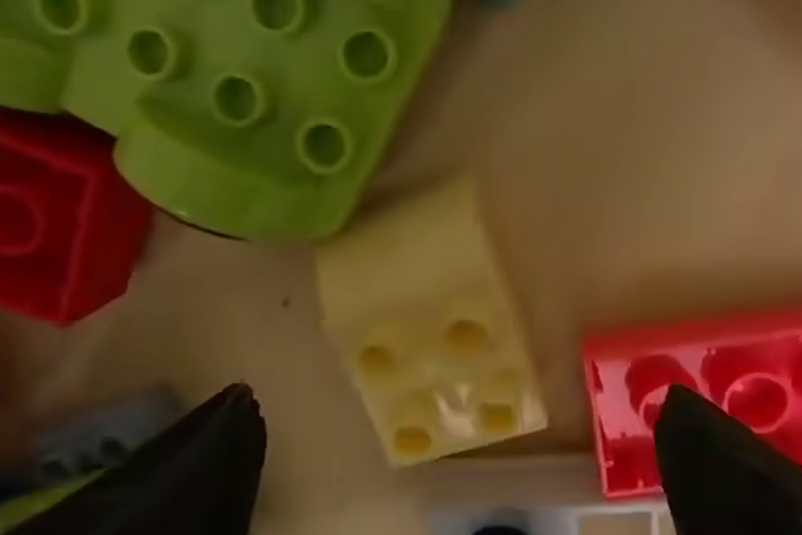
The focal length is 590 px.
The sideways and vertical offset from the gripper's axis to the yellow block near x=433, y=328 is 0.4 cm left and 0.4 cm up.
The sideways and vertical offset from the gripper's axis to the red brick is 7.3 cm left and 2.6 cm up.
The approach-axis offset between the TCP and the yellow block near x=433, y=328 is 1.8 cm.
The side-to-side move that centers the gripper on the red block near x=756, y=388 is 5.7 cm right.
